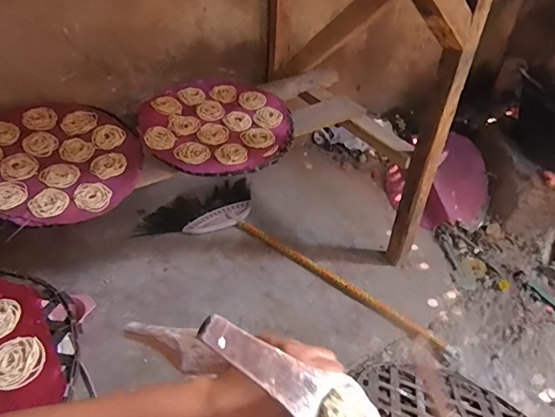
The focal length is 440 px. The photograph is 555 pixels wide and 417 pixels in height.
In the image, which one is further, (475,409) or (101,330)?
(101,330)

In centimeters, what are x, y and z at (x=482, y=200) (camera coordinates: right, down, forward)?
(63.4, -2.6, 137.8)

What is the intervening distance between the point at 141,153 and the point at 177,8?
19.87 inches

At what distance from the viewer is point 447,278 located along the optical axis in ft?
3.927

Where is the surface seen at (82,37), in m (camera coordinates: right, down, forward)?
(-0.503, -0.440, 1.099)

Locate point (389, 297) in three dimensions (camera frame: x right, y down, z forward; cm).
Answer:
(28.4, 22.4, 113.3)

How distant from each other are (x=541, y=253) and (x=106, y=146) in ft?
3.955

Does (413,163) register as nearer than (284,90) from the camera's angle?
Yes

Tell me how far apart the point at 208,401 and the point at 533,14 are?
2.132 metres

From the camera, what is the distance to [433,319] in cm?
109.2

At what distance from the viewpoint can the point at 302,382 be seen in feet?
1.127

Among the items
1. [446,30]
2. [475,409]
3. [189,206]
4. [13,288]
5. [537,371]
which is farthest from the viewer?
[189,206]

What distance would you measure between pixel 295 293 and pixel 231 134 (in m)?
0.434

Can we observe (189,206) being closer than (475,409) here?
No

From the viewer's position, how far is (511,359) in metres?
1.035

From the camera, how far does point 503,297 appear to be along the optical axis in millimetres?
1165

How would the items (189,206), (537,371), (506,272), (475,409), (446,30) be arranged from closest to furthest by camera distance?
(446,30), (475,409), (537,371), (506,272), (189,206)

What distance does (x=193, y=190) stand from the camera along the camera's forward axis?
4.786 ft

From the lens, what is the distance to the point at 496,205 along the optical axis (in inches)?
52.52

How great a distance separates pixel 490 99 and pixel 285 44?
39.98 inches

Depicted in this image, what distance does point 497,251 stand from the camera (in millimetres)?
1296

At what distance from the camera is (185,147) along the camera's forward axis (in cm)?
97.9

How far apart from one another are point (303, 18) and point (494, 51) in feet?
3.633
